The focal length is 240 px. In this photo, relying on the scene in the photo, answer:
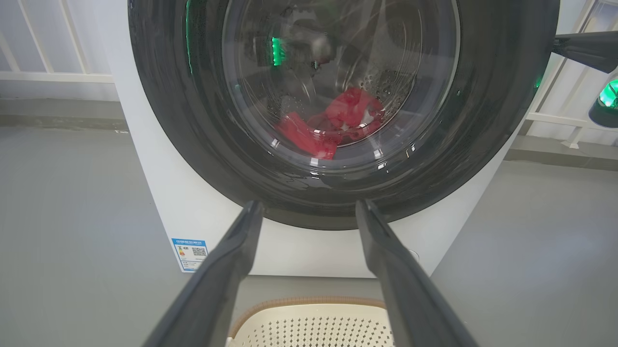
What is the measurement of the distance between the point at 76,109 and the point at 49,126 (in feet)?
0.441

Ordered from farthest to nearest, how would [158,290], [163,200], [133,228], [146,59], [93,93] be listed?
[93,93] → [133,228] → [158,290] → [163,200] → [146,59]

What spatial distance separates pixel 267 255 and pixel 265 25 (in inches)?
16.33

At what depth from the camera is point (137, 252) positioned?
1.860 ft

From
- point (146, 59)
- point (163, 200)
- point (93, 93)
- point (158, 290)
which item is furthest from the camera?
point (93, 93)

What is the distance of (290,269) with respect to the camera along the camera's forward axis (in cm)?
51.3

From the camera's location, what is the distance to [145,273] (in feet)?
1.711

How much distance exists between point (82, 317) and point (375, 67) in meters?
0.706

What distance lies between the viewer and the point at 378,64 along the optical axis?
1.190 ft

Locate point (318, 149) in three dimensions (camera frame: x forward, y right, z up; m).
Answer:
(0.409, 0.018, 0.030)

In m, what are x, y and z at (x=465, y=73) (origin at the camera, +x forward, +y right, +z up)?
(0.281, 0.189, 0.113)

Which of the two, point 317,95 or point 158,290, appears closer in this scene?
point 317,95

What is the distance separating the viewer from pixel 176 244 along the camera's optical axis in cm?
47.6

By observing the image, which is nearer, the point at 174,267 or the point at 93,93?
the point at 174,267

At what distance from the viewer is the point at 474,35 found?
0.849ft

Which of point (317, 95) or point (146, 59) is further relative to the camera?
point (317, 95)

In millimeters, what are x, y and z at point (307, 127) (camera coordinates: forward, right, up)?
(425, -2, 70)

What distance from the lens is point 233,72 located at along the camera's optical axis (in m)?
0.321

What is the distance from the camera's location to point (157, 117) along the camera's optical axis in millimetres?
306

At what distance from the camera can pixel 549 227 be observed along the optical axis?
74.9cm

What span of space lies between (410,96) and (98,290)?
28.10 inches

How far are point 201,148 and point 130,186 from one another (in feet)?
2.077

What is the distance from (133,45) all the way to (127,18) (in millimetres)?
44
